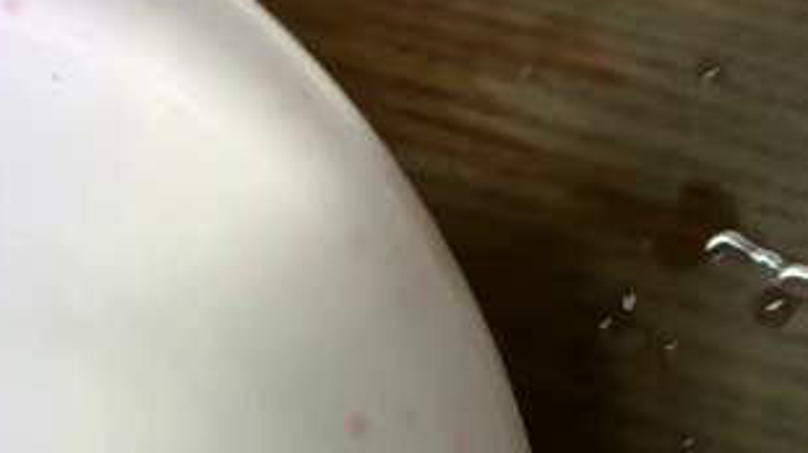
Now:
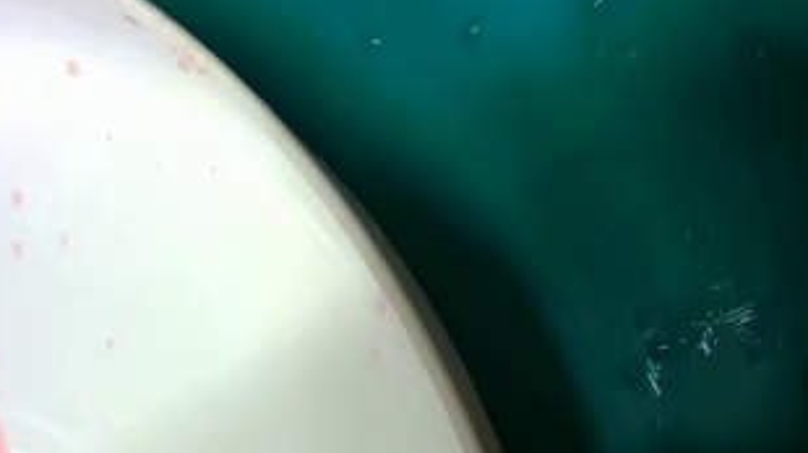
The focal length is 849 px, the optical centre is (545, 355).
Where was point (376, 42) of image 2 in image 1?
out of view
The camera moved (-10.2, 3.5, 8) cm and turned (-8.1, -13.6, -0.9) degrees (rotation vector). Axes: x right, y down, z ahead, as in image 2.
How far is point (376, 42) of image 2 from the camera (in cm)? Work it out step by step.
Same point in image 1: out of view, so can't triangulate
Depth ≈ 9.5 cm
